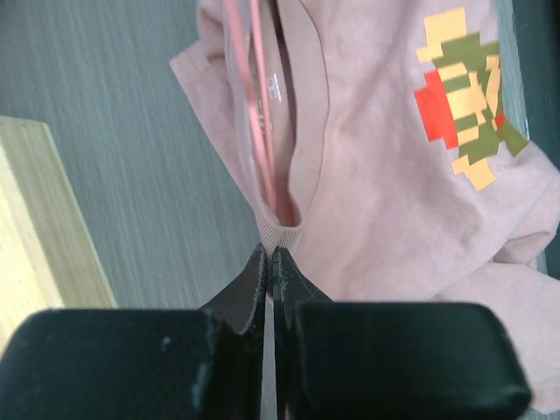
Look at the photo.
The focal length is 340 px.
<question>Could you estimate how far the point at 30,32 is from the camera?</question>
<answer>31.3 cm</answer>
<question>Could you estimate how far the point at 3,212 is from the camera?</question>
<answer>33.8 cm</answer>
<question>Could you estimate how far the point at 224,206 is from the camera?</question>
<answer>28.5 cm</answer>
